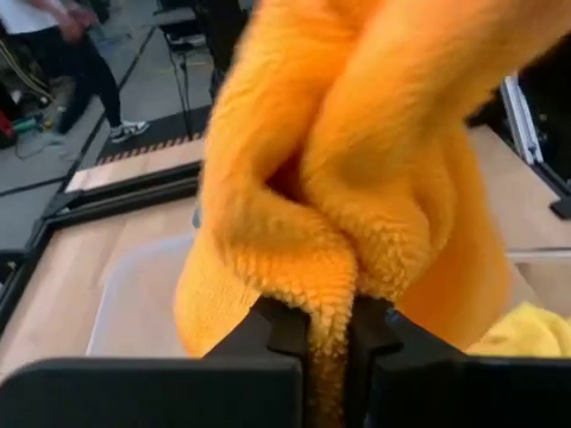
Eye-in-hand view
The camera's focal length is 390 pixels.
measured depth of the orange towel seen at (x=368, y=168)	83 millimeters
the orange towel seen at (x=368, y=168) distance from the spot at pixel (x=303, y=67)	26 millimeters
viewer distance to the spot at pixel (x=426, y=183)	91 millimeters
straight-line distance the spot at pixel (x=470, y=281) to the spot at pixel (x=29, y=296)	610 millimeters
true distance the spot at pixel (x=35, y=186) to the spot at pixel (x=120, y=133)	741 millimeters
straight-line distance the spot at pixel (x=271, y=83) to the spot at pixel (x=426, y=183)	42 millimeters
